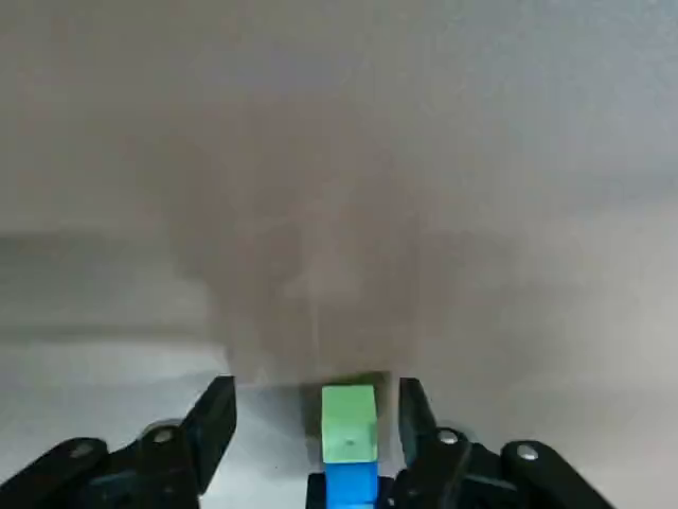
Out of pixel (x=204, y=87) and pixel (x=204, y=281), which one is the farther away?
pixel (x=204, y=281)
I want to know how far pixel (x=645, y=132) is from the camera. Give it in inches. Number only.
5
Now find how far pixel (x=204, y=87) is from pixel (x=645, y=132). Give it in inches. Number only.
5
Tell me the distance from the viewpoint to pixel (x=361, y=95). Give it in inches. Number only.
5
